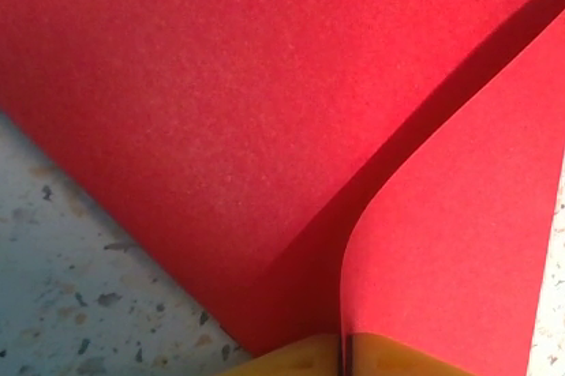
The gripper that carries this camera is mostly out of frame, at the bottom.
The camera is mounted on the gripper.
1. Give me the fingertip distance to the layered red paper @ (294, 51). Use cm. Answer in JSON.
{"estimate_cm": 5.4}
